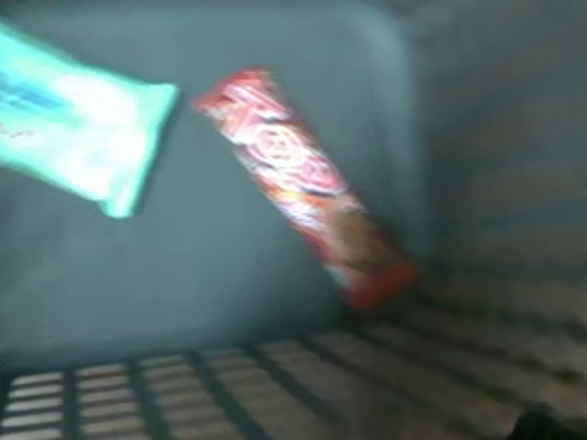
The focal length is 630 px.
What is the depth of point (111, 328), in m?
0.394
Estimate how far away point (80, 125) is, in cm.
38.1
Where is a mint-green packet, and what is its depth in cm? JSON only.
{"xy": [43, 115], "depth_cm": 37.6}
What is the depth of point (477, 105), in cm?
37.3
